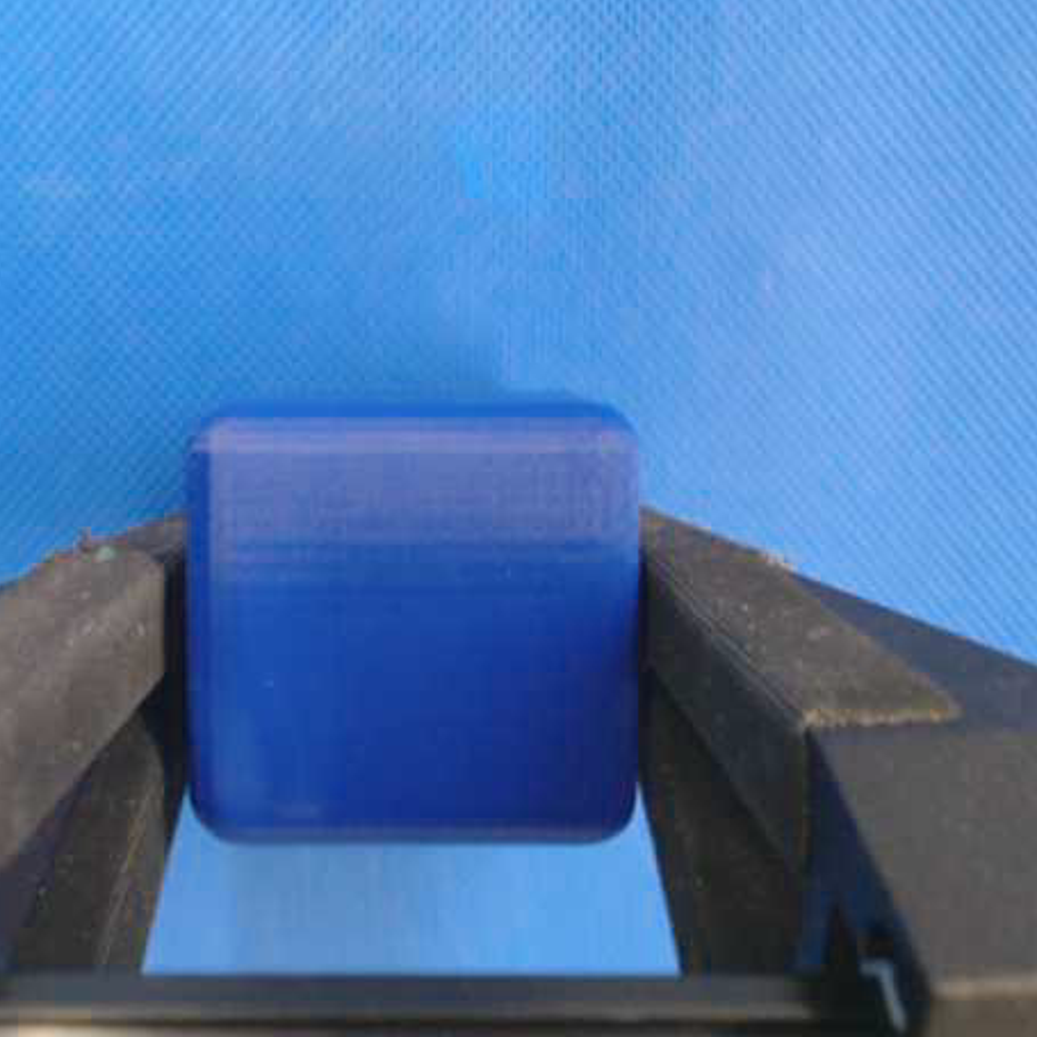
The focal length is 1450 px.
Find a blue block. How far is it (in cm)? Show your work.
Position in the image: (413, 618)
Edge pixels: (188, 621), (637, 621)
Apparent span = 637 - 188 = 449 px
Actual span ≈ 4.1 cm
Distance = focal length * actual span / apparent span = 1450 * 4.1 / 449 = 13.2 cm
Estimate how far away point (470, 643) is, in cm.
13.2
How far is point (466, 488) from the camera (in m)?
0.131
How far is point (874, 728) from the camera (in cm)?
9.3
